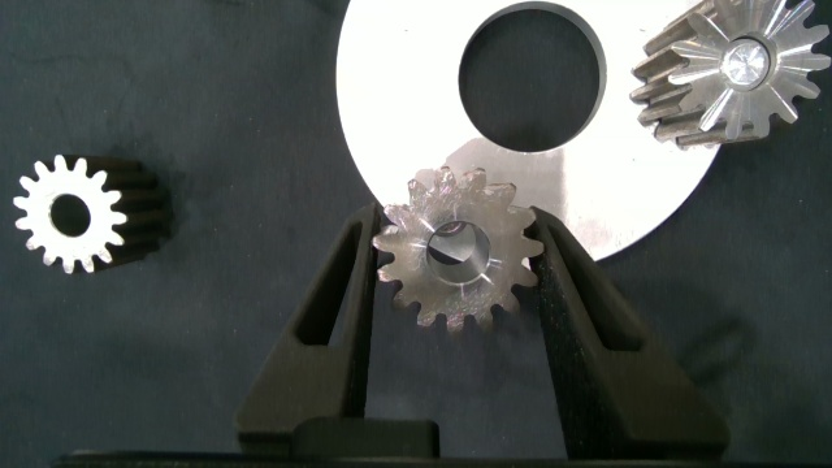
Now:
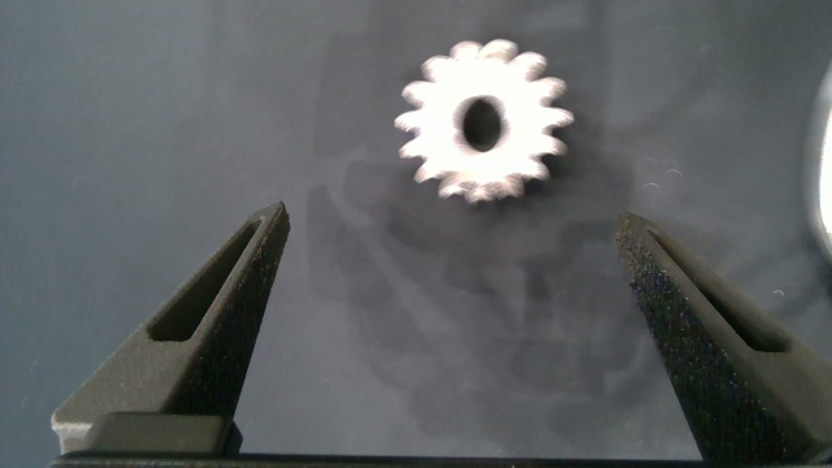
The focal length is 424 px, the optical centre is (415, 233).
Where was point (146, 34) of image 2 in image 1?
out of view
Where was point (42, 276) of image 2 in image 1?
out of view
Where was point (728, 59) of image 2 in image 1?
[271, 119]
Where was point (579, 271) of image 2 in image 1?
[241, 308]
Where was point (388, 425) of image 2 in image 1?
out of view
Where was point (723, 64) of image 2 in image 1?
[269, 124]
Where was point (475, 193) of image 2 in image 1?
[85, 265]
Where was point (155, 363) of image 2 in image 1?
on the gripper
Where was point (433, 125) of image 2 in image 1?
[37, 223]
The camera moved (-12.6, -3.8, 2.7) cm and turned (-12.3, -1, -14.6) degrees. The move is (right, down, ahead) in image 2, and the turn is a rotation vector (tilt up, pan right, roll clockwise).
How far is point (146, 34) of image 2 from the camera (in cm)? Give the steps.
Match in image 1: out of view, so can't triangulate
Depth by eye ≈ 14.4 cm
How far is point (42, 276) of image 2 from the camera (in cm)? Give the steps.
Match in image 1: out of view, so can't triangulate
Depth by eye ≈ 18.4 cm
